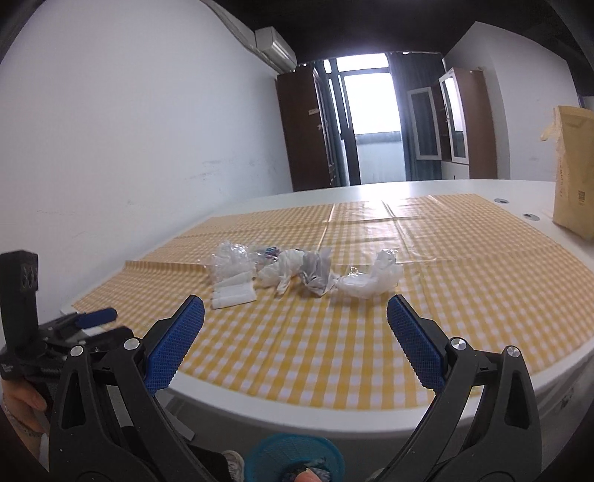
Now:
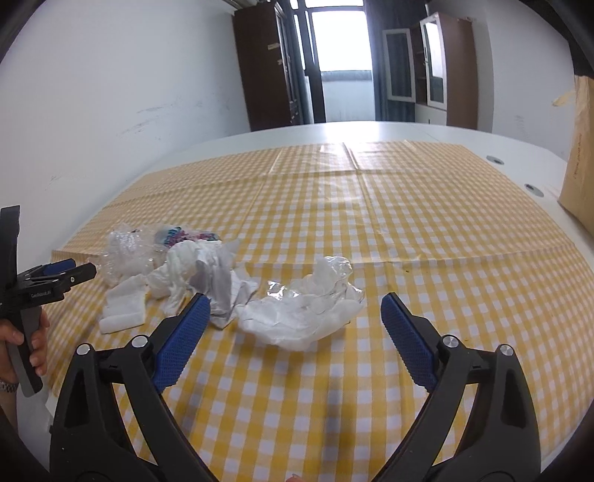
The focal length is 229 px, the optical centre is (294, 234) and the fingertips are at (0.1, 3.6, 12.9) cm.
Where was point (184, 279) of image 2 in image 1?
[292, 270]
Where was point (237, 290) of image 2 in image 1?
[330, 274]
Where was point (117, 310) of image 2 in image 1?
[228, 294]
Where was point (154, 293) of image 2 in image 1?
[263, 282]
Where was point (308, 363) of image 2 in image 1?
[376, 307]
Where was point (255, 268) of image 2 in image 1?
[336, 268]
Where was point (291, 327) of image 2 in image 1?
[369, 281]
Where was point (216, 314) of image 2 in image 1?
[319, 286]
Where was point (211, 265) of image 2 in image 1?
[316, 258]
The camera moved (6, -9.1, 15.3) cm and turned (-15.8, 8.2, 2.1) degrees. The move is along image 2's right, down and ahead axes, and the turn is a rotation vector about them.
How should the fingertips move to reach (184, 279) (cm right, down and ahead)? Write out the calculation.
Match in image 1: (292, 270)
Lens distortion: too large to triangulate
Depth by eye ≈ 22.1 cm
Right of the camera ≈ -11.8 cm
Down from the camera ≈ 4.8 cm
From the fingertips = (right, down, depth) - fingertips = (-11.8, 4.8, 22.1) - (0.1, 3.6, 12.9) = (-11.9, 1.2, 9.2) cm
If I closed now, would that point be between the fingertips? no
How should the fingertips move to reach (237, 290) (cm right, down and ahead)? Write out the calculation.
Match in image 1: (330, 274)
Lens distortion: small
Without the rotation = (330, 274) rotated by (15.8, -8.2, -2.1) degrees = (297, 209)
Shift in y = 209 - 290 = -81 px
Pixels from centre = 209 - 234 = -25 px
Depth = (focal length × move down - pixels from centre × move ahead) / shift = (229 × (-9.1) - (-25) × 15.3) / (-81) = (-2083.9 - (-382.5)) / (-81) = -1701.4 / (-81) = 21.0 cm
Right of the camera ≈ -5.5 cm
Down from the camera ≈ 5.3 cm
From the fingertips = (right, down, depth) - fingertips = (-5.5, 5.3, 21.0) - (0.1, 3.6, 12.9) = (-5.6, 1.7, 8.1) cm
If I closed now, would that point be between the fingertips? no
